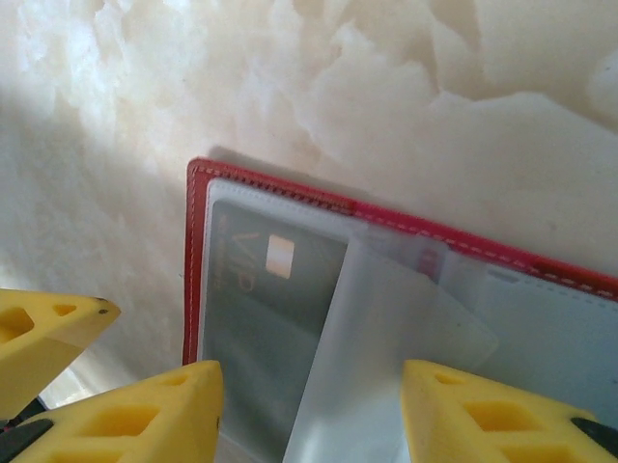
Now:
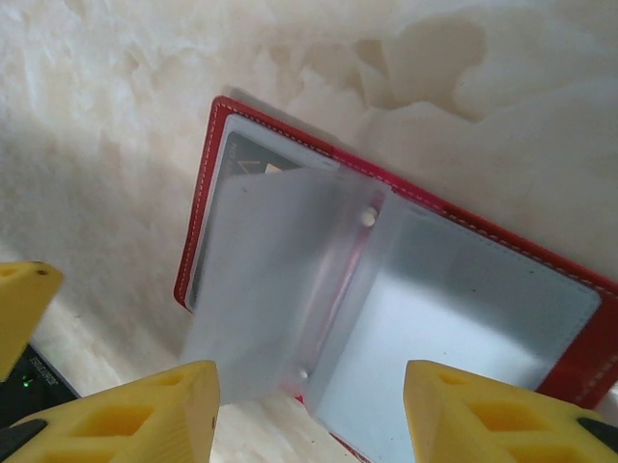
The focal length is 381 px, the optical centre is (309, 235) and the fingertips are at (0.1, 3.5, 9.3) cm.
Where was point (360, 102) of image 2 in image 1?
[427, 84]
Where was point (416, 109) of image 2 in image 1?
[519, 103]
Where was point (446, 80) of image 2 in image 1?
[579, 61]
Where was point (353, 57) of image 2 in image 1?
[424, 11]
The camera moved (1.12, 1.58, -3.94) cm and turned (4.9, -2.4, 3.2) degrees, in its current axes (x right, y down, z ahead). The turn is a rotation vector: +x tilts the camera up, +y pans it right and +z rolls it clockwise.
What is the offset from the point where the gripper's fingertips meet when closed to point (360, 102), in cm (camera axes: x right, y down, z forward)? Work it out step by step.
Same point in image 1: (427, 84)
Lens distortion: small
Without the rotation = (427, 84) rotated by (-4.9, 2.4, -3.2) degrees = (433, 112)
Parallax in x = 433 − 360 = 73 px
Pixels from centre = 433 − 309 = 124 px
Depth = (focal length × move right − pixels from centre × move ahead) / parallax = (381 × 1.12 − 124 × (-3.94)) / 73 = (426.72 − (-488.56)) / 73 = 915.28 / 73 = 12.5 cm
Right of the camera = (x − centre x) × depth / focal length = (360 − 309) × 12.5 / 381 = 1.7 cm
Down from the camera = (y − centre y) × depth / focal length = (102 − 235) × 12.5 / 381 = -4.4 cm
From the fingertips = (right, down, depth) − fingertips = (1.7, -4.4, 12.5) − (0.1, 3.5, 9.3) = (1.6, -7.9, 3.2) cm
Would closing now pinch that exact spot? no
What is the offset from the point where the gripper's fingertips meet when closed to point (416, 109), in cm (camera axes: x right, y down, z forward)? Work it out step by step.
Same point in image 1: (519, 103)
Lens distortion: small
Without the rotation = (519, 103) rotated by (-4.9, 2.4, -3.2) degrees = (527, 124)
Parallax in x = 527 − 416 = 111 px
Pixels from centre = 527 − 309 = 218 px
Depth = (focal length × move right − pixels from centre × move ahead) / parallax = (381 × 1.12 − 218 × (-3.94)) / 111 = (426.72 − (-858.92)) / 111 = 1285.64 / 111 = 11.6 cm
Right of the camera = (x − centre x) × depth / focal length = (416 − 309) × 11.6 / 381 = 3.3 cm
Down from the camera = (y − centre y) × depth / focal length = (109 − 235) × 11.6 / 381 = -3.8 cm
From the fingertips = (right, down, depth) − fingertips = (3.3, -3.8, 11.6) − (0.1, 3.5, 9.3) = (3.2, -7.3, 2.3) cm
Would closing now pinch that exact spot? no
